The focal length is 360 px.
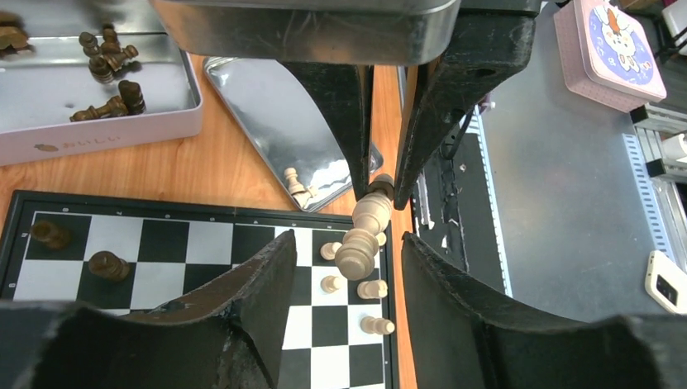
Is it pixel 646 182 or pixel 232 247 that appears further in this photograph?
pixel 646 182

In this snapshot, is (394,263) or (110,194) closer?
(110,194)

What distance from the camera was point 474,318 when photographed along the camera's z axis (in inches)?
2.64

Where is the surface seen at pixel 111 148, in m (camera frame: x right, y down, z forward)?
(-0.204, -0.041, 0.317)

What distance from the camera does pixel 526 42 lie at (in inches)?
3.40

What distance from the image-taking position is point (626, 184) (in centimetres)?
59.5

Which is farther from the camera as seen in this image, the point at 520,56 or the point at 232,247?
the point at 232,247

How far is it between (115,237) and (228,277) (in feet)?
0.782

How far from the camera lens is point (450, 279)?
0.094 m

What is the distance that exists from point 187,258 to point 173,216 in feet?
0.124

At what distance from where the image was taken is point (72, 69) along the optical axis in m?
0.326

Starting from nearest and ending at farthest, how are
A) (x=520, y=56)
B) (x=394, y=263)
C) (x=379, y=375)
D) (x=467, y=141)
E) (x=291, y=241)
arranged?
(x=520, y=56)
(x=291, y=241)
(x=379, y=375)
(x=394, y=263)
(x=467, y=141)

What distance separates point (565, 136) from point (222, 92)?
0.526 meters

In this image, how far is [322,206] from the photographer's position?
0.367 m

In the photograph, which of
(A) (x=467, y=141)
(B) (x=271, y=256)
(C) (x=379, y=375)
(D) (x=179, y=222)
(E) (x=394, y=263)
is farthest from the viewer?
(A) (x=467, y=141)

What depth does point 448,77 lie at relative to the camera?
0.103 m

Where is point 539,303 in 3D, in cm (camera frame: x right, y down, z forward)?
(25.1, 14.0, 44.8)

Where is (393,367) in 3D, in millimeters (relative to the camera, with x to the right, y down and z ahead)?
(47, 165, 335)

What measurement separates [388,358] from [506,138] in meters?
0.355

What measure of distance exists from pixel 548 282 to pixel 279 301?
0.465 meters

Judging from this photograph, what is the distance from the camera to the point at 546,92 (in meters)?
0.585

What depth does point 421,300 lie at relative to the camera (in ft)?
0.361

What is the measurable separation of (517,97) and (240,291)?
1.904 feet
